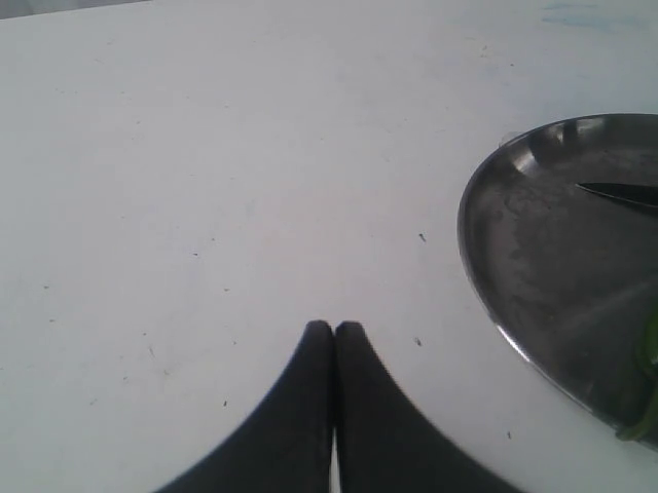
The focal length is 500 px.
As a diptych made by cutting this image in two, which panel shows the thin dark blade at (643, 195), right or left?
right
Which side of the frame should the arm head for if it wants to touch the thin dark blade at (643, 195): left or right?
right
